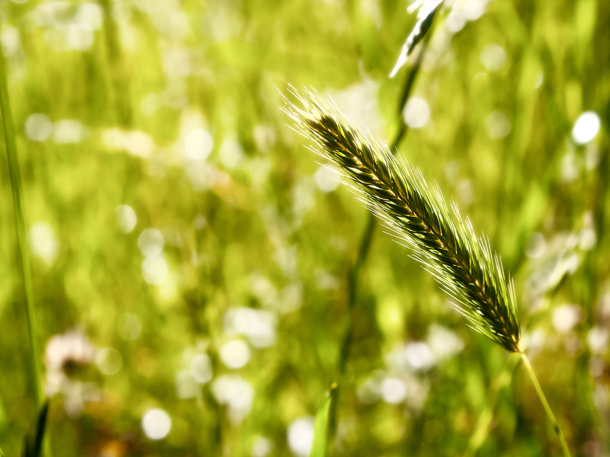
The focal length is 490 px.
How much is the width of the husk on grain spike?
13 millimeters.
Check which of the green stem at pixel (545, 405) and the dark green stalk at pixel (372, 216) is farther from the camera.
A: the green stem
B: the dark green stalk
B
